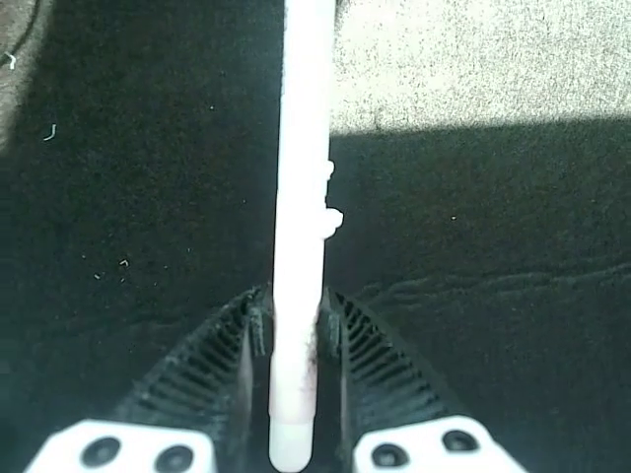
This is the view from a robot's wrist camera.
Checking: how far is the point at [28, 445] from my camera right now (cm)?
Roughly 24.9 cm from the viewpoint.
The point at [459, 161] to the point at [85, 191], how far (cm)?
I get 20.2 cm.
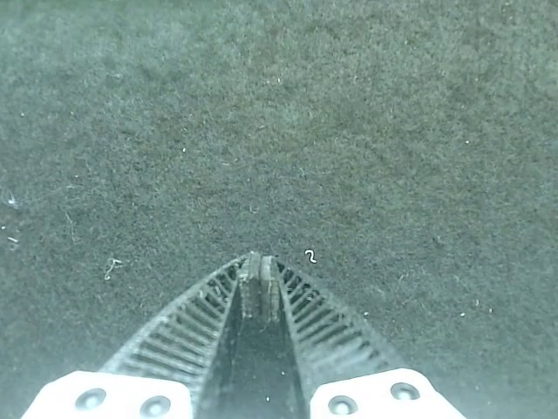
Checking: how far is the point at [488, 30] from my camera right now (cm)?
Roughly 16.0 cm from the viewpoint.
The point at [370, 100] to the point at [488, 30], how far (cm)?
I get 5.4 cm.
